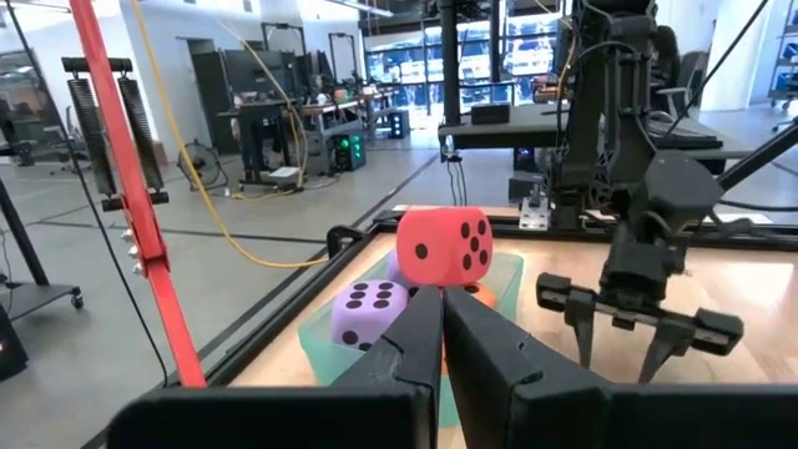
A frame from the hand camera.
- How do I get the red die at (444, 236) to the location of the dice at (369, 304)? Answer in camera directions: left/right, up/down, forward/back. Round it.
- 3in left, 3in down, 1in forward
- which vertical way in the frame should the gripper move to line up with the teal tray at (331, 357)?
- Down
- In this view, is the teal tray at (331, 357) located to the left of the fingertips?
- Yes
